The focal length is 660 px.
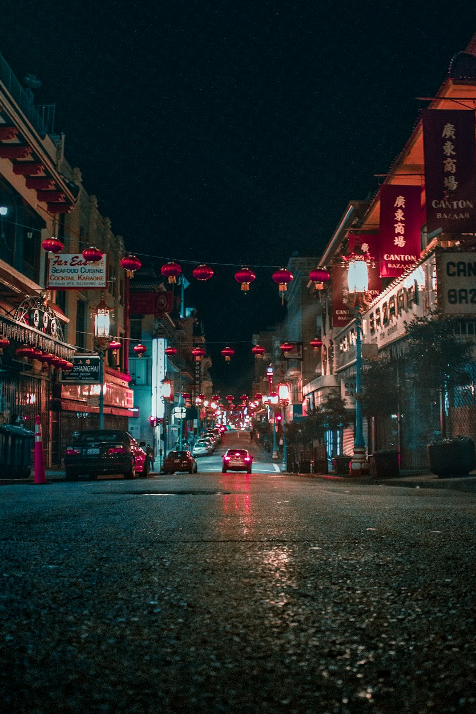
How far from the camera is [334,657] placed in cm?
181

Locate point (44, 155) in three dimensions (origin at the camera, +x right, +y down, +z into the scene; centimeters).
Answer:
(-774, -807, 2624)

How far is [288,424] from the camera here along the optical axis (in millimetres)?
46016

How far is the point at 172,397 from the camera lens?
211 ft

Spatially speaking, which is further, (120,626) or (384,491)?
(384,491)

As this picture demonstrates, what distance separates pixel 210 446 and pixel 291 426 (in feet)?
102

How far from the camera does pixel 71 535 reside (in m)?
4.61

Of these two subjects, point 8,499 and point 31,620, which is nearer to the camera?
point 31,620

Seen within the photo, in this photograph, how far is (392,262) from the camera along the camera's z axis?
23.1 meters

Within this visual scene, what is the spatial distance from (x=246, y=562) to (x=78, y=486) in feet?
33.6

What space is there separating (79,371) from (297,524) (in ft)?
90.2

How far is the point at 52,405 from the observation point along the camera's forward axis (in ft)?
106

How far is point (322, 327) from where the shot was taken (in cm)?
5144

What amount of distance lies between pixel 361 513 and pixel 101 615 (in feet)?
15.1

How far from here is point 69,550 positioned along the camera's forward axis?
3.89 meters

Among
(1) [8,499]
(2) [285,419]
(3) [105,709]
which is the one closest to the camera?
(3) [105,709]

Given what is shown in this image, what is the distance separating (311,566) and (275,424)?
6309cm

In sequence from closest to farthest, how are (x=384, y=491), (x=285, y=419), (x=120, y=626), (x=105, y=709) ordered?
(x=105, y=709) → (x=120, y=626) → (x=384, y=491) → (x=285, y=419)

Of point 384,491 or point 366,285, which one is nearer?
point 384,491

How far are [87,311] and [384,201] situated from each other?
70.3 ft

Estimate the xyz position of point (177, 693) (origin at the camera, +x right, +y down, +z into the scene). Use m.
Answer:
(-0.14, 0.77, 1.51)

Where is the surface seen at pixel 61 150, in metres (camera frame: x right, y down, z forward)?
(-8.86, -10.40, 32.95)

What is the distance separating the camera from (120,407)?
47.7 metres
